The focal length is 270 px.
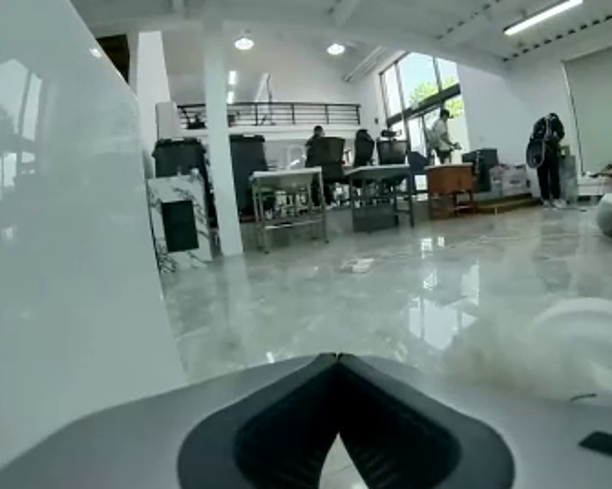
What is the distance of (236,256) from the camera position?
2630 mm

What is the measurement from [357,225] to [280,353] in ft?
8.90

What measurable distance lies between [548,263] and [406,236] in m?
1.48

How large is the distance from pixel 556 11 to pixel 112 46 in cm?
552.1

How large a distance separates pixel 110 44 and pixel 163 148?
169.2 cm

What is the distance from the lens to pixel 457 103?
4855 millimetres

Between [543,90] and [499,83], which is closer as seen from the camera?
[543,90]

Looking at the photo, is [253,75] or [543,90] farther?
[253,75]

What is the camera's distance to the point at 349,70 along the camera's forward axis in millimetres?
5444

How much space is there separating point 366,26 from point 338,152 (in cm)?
180.0

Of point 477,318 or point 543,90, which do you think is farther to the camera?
point 543,90

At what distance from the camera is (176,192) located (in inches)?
86.79

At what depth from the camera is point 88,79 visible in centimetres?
14.5

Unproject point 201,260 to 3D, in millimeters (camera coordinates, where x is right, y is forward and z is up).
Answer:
(-892, 2324, -141)

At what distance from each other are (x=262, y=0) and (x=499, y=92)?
4.64 m

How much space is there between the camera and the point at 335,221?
3328mm

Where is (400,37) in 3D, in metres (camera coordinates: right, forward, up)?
(1.324, 3.173, 2.969)

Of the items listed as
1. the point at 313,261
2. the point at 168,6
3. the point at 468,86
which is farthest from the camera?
the point at 468,86

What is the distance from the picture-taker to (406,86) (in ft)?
17.65

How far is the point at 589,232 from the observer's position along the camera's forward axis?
1.49m

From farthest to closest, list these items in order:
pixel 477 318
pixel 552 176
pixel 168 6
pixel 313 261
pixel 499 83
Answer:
pixel 499 83 > pixel 552 176 > pixel 168 6 > pixel 313 261 > pixel 477 318

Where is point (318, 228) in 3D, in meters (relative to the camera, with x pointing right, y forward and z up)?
(0.152, 3.308, 0.185)

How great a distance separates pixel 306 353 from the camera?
2.639ft
